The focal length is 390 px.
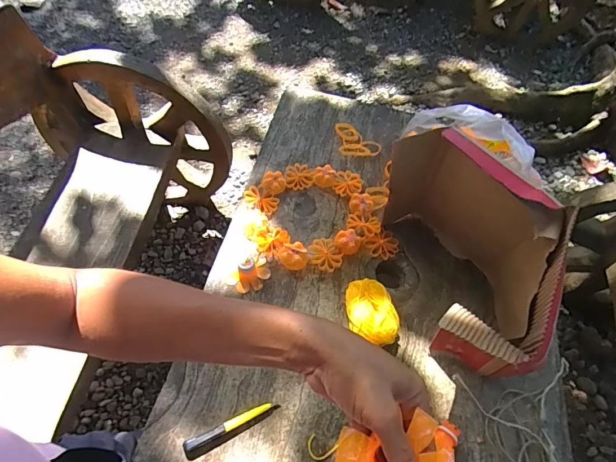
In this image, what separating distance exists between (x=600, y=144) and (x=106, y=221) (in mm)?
2268

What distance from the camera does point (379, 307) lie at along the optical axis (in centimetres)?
64.8

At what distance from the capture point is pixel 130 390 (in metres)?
1.253

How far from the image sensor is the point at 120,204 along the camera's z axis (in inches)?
43.47

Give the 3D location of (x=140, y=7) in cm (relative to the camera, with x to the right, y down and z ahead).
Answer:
(-100.3, -134.0, 235.5)

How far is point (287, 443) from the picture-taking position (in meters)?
0.560

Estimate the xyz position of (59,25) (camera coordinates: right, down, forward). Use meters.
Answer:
(-1.348, -1.115, 2.128)

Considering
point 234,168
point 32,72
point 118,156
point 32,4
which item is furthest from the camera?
point 32,4

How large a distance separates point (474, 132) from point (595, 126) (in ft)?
5.271

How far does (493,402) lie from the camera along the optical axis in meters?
0.613

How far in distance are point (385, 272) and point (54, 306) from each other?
22.00 inches

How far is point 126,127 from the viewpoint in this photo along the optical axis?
1271 millimetres

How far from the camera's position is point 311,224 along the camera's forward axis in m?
0.778

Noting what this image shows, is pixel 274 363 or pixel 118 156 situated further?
pixel 118 156

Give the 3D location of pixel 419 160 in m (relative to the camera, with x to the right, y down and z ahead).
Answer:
(0.173, -0.110, 0.620)

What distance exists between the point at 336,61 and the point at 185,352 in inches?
92.39

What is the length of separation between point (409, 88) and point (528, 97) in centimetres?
61.4

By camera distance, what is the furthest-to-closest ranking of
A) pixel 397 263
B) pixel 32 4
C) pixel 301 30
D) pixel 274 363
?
pixel 301 30
pixel 32 4
pixel 397 263
pixel 274 363

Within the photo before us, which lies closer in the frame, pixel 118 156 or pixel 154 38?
pixel 118 156

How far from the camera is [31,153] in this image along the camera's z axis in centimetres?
168.5

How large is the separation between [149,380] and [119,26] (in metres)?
1.955

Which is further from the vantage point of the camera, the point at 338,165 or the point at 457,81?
the point at 457,81

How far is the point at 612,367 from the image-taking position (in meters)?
1.333
